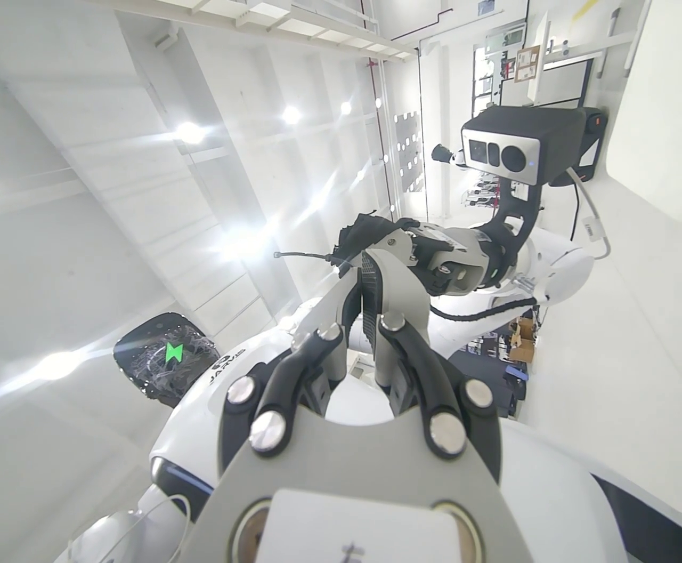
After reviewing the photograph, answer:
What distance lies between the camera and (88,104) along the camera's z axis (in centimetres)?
283.9

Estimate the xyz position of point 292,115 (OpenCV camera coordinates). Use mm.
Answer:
(-1339, -2876, 4609)

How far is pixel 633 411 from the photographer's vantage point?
140.1cm

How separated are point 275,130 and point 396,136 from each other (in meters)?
3.544

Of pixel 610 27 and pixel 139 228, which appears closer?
pixel 610 27

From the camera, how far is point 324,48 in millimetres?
4719

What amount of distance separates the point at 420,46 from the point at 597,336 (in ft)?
21.458

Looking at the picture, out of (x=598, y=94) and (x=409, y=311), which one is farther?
(x=598, y=94)

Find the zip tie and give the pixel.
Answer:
[301, 255]

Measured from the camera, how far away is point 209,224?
13.261 feet

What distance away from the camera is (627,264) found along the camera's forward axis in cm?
164.6

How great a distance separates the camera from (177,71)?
11.946 feet

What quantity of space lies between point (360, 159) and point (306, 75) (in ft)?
6.813

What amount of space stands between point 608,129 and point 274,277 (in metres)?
5.386

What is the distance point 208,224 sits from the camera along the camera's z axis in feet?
13.192

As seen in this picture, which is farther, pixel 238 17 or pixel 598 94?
pixel 238 17

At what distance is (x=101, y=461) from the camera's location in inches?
129.11

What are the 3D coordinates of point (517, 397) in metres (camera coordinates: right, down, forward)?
(2.747, 2.362, 4.187)
